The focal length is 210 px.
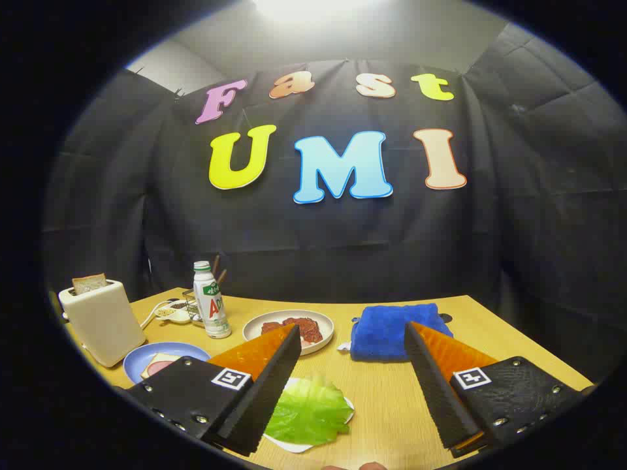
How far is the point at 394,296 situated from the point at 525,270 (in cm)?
54.4

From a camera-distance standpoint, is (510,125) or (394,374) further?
(510,125)

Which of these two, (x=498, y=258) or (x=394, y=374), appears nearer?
(x=394, y=374)

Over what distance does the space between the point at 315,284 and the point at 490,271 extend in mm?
707

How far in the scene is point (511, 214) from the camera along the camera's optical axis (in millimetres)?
555

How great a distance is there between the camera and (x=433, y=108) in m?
0.664

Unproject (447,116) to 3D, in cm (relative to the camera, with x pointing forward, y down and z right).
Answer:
(65.1, -60.7, 53.9)

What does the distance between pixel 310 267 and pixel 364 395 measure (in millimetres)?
573

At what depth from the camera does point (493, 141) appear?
0.575 m

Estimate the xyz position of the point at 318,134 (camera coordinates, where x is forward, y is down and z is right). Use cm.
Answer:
(78.1, -46.4, 0.2)

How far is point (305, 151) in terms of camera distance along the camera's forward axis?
79.0 centimetres

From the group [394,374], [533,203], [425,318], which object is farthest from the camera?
[533,203]

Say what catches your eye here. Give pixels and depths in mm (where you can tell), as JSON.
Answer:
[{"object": "cream-coloured toaster", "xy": [102, 320]}, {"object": "green cap", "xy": [202, 266], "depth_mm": 438}, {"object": "crinkled green lettuce leaf", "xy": [307, 411]}, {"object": "light wooden table", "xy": [386, 398], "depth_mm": 214}, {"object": "folded blue towel", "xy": [389, 329], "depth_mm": 344}, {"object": "small white tray", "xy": [293, 446]}]

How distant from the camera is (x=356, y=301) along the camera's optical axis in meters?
0.748

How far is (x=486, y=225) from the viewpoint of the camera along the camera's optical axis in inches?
24.70

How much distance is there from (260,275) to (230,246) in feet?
0.606

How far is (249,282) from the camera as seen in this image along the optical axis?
0.825m

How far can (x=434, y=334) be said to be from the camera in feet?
0.342
